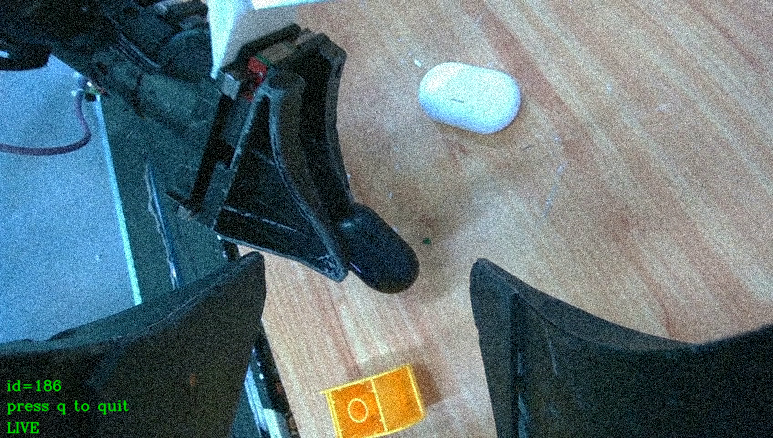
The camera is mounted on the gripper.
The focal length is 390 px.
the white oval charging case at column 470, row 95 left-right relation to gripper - Right
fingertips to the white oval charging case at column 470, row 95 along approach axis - 13.1 cm
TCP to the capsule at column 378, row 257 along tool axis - 4.3 cm
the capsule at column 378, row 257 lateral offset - 0.4 cm right
